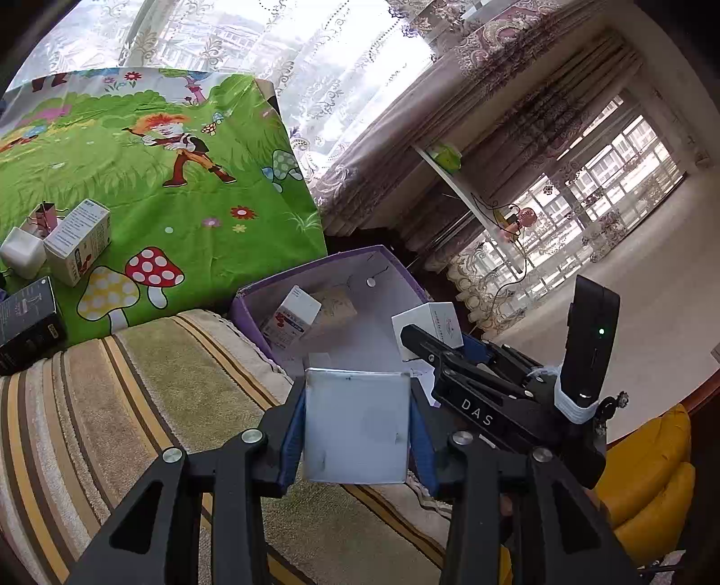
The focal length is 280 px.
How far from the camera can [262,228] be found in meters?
0.33

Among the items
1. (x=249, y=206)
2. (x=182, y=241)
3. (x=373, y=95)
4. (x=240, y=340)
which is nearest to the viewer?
(x=240, y=340)

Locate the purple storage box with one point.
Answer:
(252, 299)

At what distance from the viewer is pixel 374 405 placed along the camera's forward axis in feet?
0.32

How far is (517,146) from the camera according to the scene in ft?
3.85

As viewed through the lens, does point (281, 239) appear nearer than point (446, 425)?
No

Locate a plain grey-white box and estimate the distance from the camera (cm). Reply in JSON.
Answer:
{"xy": [355, 428], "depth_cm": 9.5}

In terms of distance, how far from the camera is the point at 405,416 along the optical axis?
0.325ft

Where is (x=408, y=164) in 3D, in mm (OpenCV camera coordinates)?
(248, -679, 1145)

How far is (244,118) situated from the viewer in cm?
38.3

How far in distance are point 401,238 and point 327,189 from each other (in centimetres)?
84.4

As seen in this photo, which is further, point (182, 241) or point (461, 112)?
point (461, 112)

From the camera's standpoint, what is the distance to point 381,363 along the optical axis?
19.19 inches

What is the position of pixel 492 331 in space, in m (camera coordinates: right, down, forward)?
(0.944, 0.138, 1.739)

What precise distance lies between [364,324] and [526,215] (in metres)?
1.03

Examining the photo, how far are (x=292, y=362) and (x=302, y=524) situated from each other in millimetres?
254

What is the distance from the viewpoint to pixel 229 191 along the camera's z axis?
33.4 centimetres

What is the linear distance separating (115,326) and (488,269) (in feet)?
6.18

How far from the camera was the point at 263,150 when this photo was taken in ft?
1.26
